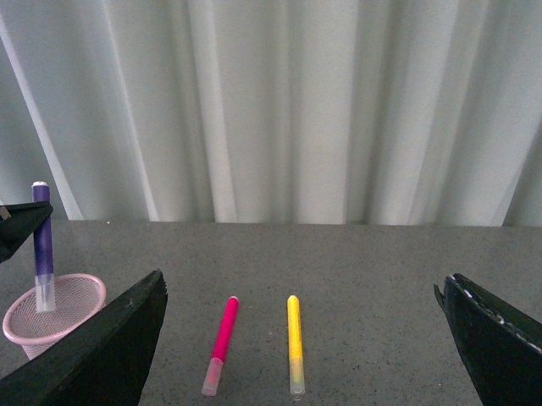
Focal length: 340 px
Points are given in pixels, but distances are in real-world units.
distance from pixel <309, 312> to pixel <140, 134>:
39.4 cm.
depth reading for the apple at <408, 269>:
Can't see any apple.
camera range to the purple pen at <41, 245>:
35.3 cm.
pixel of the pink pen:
<221, 342>
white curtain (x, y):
<279, 101>
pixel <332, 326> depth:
43.0 cm.
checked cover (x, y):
Not visible.
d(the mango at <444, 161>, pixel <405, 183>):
Mango not found.
